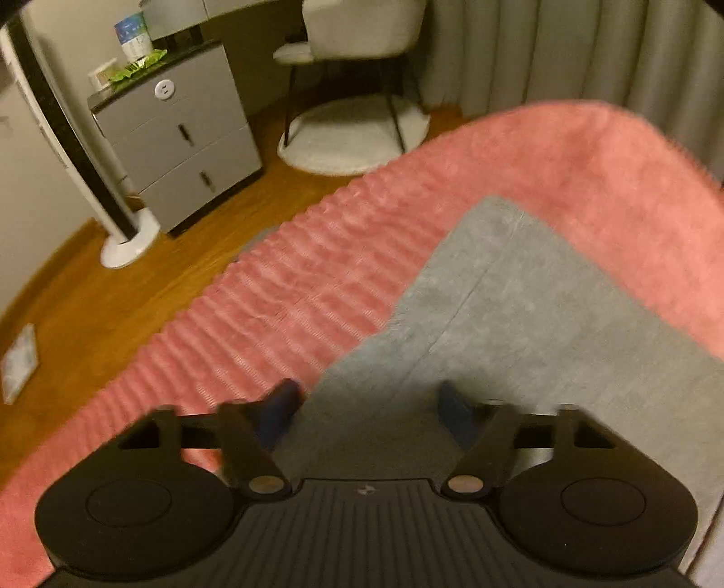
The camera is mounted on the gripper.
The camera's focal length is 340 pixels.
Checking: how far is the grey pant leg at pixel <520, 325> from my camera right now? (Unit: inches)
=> 5.7 in
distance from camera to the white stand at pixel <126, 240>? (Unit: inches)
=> 38.3 in
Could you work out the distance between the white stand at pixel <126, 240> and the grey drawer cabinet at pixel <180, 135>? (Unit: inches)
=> 18.5 in
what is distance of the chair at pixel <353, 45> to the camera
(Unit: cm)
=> 72.2 cm
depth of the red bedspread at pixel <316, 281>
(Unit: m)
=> 0.177 m
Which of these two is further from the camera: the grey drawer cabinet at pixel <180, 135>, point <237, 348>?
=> The grey drawer cabinet at pixel <180, 135>
